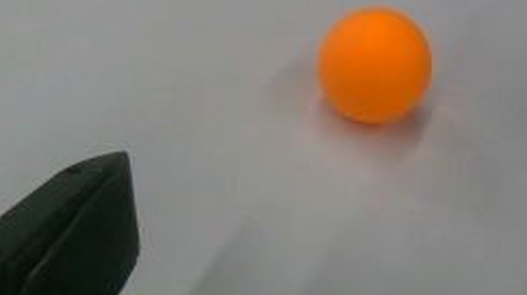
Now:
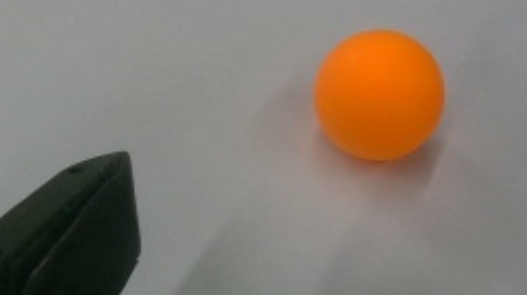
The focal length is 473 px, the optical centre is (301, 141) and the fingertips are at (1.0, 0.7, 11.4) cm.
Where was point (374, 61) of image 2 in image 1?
[370, 34]
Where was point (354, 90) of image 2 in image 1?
[353, 58]
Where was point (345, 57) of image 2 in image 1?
[346, 32]
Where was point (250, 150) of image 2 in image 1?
[260, 118]
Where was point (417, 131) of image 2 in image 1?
[408, 97]
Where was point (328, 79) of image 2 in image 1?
[330, 52]
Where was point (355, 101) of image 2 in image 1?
[354, 68]
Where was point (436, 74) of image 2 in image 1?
[425, 48]
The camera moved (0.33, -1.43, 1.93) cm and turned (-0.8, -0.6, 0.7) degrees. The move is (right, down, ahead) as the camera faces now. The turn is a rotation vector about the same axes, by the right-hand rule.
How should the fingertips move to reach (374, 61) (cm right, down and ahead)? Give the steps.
Match in image 1: (370, 34)
Lens distortion: small
Without the rotation = (370, 34) rotated by (0.8, 0.6, -0.7) degrees = (374, 26)
Shift in y = 26 - 61 = -35 px
Pixels from centre = 26 - 141 = -115 px
Depth = (focal length * move down - pixels from centre * move ahead) / shift = (473 * (-1.43) - (-115) * 1.93) / (-35) = (-676.39 - (-221.95)) / (-35) = -454.44 / (-35) = 13.0 cm
Right of the camera = (x - centre x) * depth / focal length = (374 - 301) * 13.0 / 473 = 2.0 cm
Down from the camera = (y - centre y) * depth / focal length = (61 - 141) * 13.0 / 473 = -2.2 cm
Offset = (right, down, depth) - fingertips = (2.0, -2.2, 13.0) - (1.0, 0.7, 11.4) = (1.0, -2.9, 1.6) cm
Would closing now pinch that exact spot? no
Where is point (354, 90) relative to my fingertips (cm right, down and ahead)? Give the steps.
Match in image 1: (353, 58)
Lens distortion: small
Without the rotation = (353, 58) rotated by (0.8, 0.6, -0.7) degrees = (357, 50)
Shift in y = 50 - 90 = -40 px
Pixels from centre = 50 - 141 = -91 px
Depth = (focal length * move down - pixels from centre * move ahead) / shift = (473 * (-1.43) - (-91) * 1.93) / (-40) = (-676.39 - (-175.63)) / (-40) = -500.76 / (-40) = 12.5 cm
Right of the camera = (x - centre x) * depth / focal length = (354 - 301) * 12.5 / 473 = 1.4 cm
Down from the camera = (y - centre y) * depth / focal length = (90 - 141) * 12.5 / 473 = -1.3 cm
Offset = (right, down, depth) - fingertips = (1.4, -1.3, 12.5) - (1.0, 0.7, 11.4) = (0.4, -2.0, 1.1) cm
Would closing now pinch that exact spot? no
